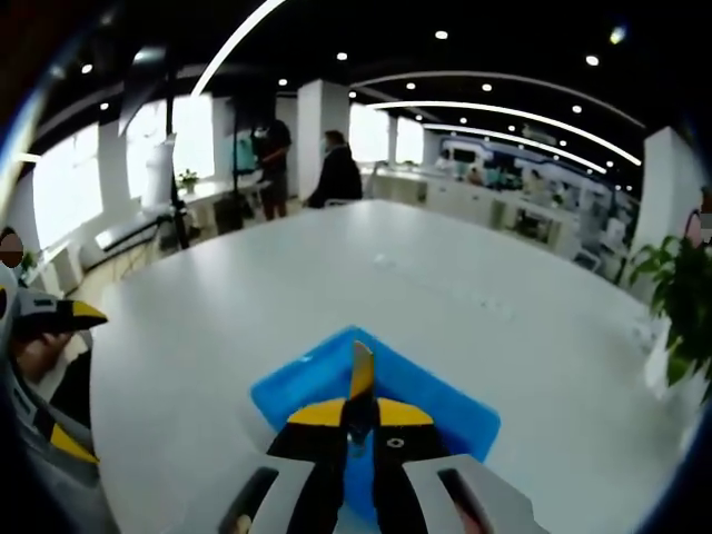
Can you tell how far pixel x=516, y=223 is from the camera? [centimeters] 356.4
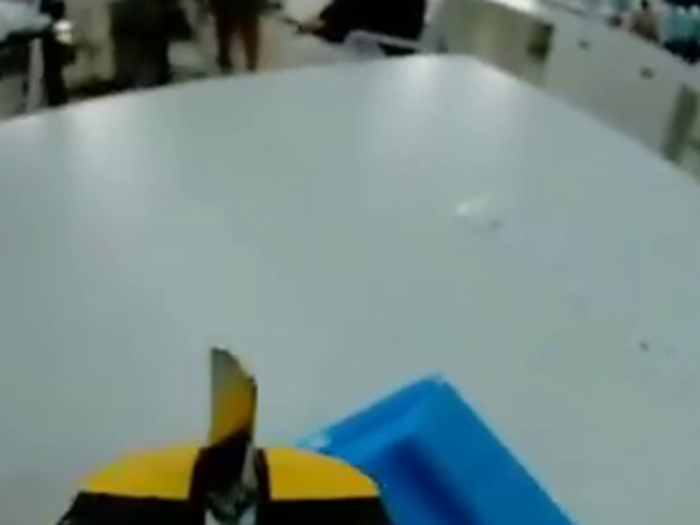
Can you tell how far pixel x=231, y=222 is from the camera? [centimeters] 43.0
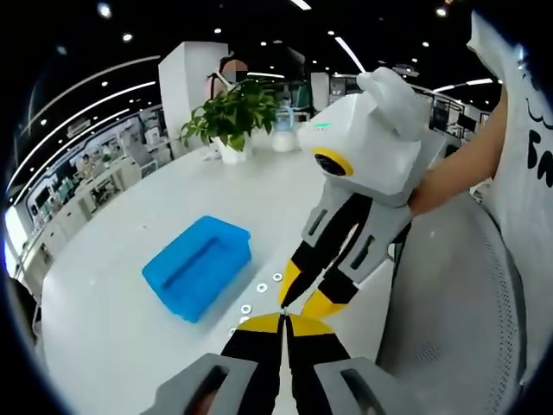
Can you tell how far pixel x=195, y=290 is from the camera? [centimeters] 20.7
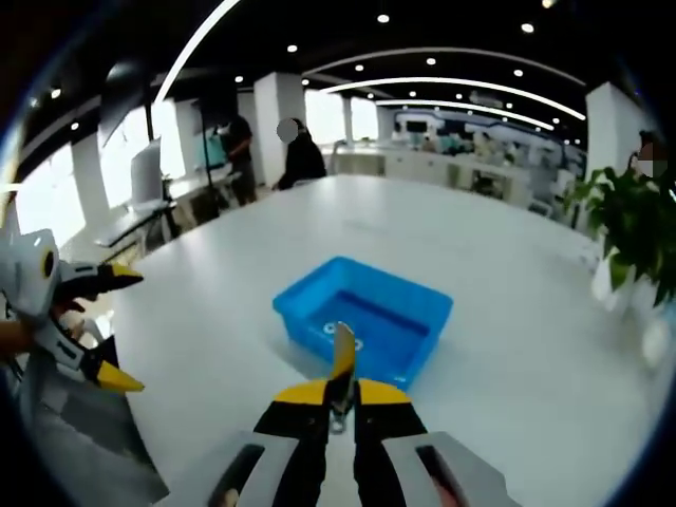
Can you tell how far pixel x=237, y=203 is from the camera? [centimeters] 226.3
